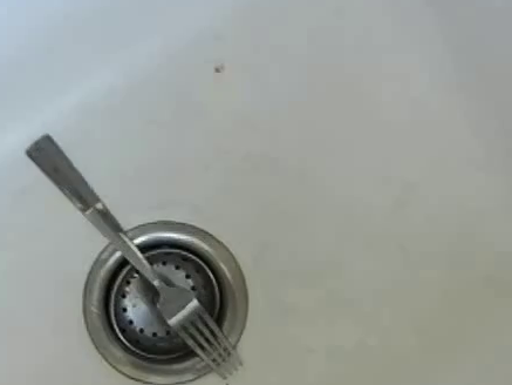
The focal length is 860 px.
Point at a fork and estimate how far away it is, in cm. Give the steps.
Position in the image: (192, 324)
Endpoints: (38, 138), (233, 372)
Apparent span = √((233 − 38)² + (372 − 138)²) = 305 px
Real span ≈ 20.6 cm
Depth = focal length × real span ÷ apparent span = 860 × 20.6 ÷ 305 = 58.1 cm
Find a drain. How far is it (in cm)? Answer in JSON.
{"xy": [135, 342], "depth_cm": 59.5}
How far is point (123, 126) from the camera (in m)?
0.577
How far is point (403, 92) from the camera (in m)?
0.597
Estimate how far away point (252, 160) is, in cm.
59.2
